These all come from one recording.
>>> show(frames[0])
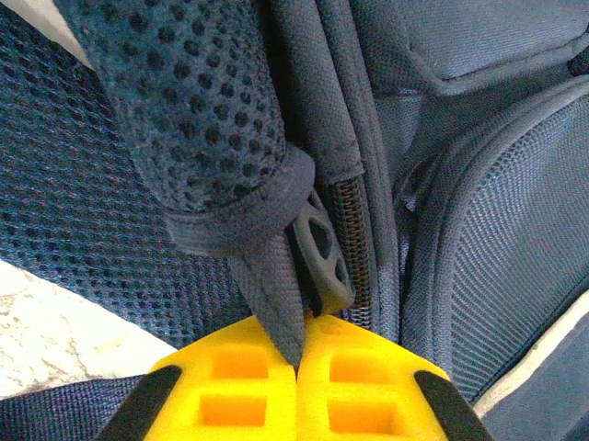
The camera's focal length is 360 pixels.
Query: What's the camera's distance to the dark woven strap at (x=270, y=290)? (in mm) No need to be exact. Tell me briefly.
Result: It's about 67 mm away.
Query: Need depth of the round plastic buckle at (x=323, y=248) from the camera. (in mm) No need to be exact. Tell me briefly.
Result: About 78 mm from the camera.
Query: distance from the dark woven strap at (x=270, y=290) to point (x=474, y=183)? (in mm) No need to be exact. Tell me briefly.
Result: 72 mm or so.
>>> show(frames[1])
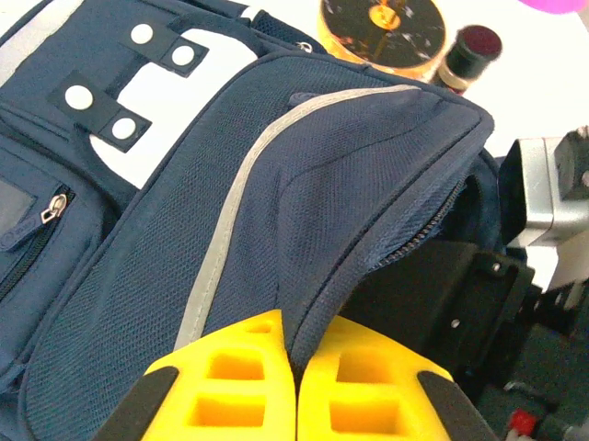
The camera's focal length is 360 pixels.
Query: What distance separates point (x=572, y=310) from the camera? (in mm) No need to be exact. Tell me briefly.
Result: Depth: 102 mm.
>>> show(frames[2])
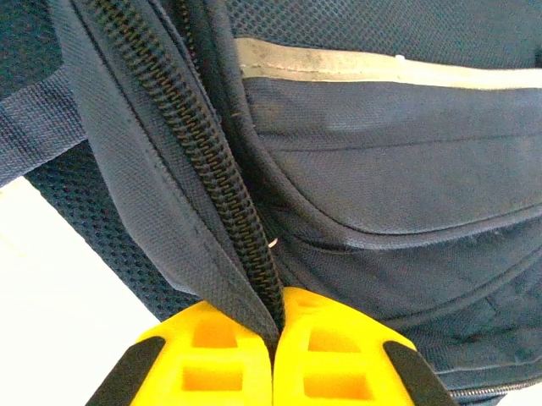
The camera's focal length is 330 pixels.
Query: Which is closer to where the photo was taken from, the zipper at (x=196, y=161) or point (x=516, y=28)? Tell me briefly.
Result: The zipper at (x=196, y=161), I think.
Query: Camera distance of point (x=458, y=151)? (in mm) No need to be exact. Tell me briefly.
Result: Roughly 176 mm from the viewpoint.
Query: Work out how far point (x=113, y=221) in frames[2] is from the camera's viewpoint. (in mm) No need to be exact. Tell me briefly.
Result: Maybe 112 mm.
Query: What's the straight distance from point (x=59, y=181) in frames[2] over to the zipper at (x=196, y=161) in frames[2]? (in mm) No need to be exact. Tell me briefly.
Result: About 61 mm, straight-line.
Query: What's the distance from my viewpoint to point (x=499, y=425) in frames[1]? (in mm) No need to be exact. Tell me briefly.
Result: The camera is 99 mm from point (x=499, y=425) in frames[1].
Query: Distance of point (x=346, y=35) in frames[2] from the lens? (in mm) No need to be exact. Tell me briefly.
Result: 149 mm, roughly.
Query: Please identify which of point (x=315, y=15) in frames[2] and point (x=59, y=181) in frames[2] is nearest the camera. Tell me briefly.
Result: Point (x=59, y=181) in frames[2] sits closer.
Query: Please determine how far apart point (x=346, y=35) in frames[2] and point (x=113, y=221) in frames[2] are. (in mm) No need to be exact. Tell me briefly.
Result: Around 125 mm, point to point.
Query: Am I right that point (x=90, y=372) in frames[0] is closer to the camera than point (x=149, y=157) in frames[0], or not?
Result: Nope
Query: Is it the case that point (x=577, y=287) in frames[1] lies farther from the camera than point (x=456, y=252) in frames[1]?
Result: Nope
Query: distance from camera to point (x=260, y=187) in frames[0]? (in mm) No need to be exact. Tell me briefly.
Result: 65 mm from the camera.
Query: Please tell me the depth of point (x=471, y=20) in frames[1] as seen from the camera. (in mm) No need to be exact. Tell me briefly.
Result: 465 mm.
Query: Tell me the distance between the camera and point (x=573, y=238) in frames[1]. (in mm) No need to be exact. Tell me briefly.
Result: 136 mm.
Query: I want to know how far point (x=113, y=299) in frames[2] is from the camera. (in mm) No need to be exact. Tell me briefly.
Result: Approximately 159 mm.
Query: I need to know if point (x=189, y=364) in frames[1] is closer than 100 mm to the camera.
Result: Yep
